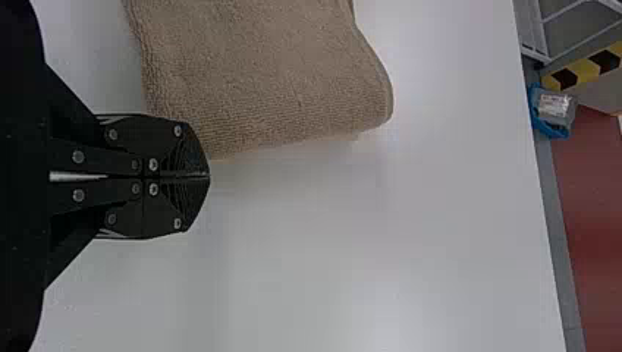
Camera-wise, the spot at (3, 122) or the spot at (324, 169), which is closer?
spot at (3, 122)
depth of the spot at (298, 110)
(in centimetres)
24.1
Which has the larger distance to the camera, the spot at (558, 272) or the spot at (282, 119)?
spot at (558, 272)
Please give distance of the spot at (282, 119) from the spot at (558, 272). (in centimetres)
202.4
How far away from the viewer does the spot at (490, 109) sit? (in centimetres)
38.6
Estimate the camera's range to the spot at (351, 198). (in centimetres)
28.0
